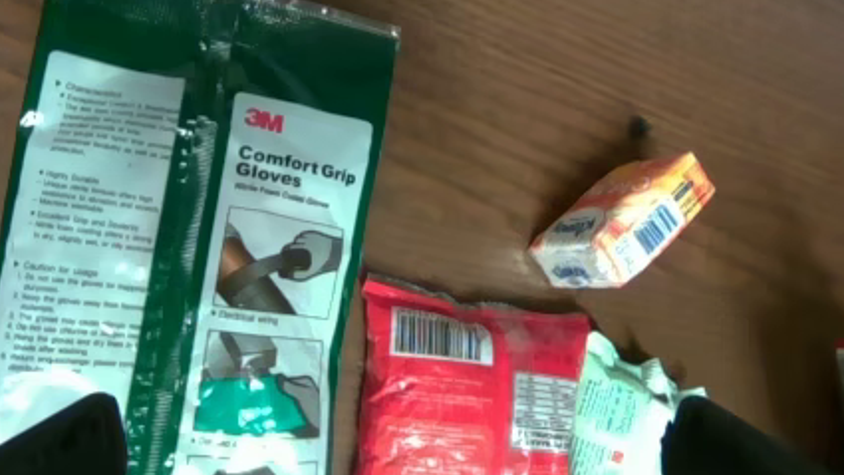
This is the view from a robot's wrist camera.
> Suppose the planner flips the frame vertically. Which side, left or right, holds the small orange box @ column 620, row 223?
Right.
> Reading the scene left to right like a line of text, which comes first, the red stick packet @ column 467, row 414 or the green glove pack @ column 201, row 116?
The green glove pack.
> Suppose the green glove pack got nudged directly away from the red stick packet @ column 467, row 414. Would it move to the left or right in the image?
Left.
> Where should a text box go to avoid covering the small orange box @ column 620, row 223, right or left?
Left.
> In a Cartesian frame with y pointing up over the image, would subtracting the y of the green glove pack from the y of the red stick packet @ column 467, row 414 give a negative or positive number?
Negative.
